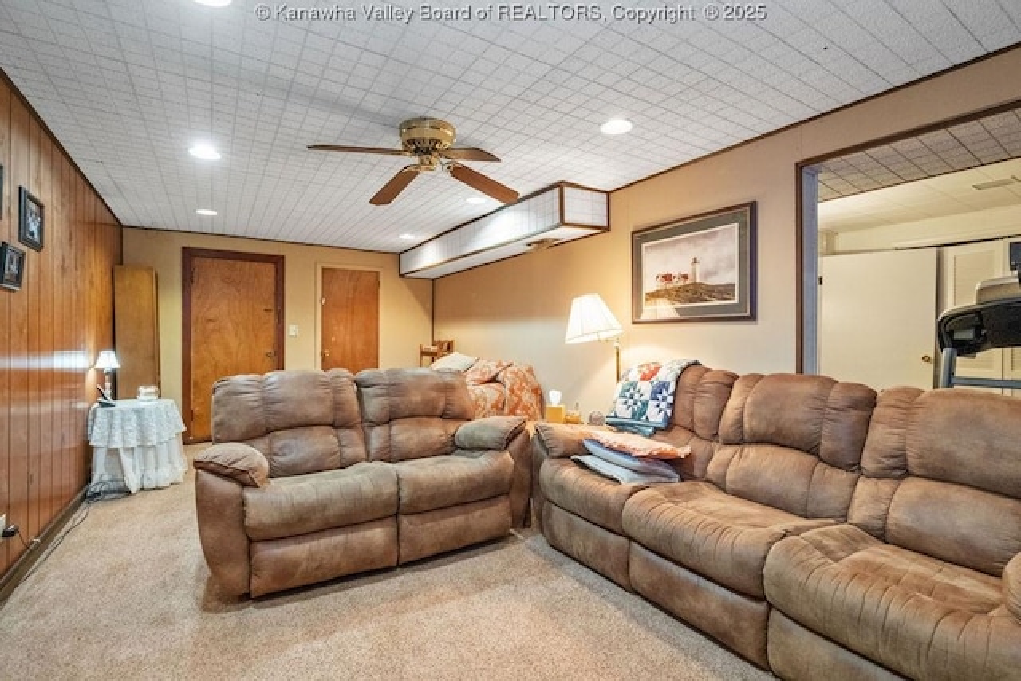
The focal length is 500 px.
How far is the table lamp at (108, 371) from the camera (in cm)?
396.9
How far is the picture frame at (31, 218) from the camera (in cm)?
260.5
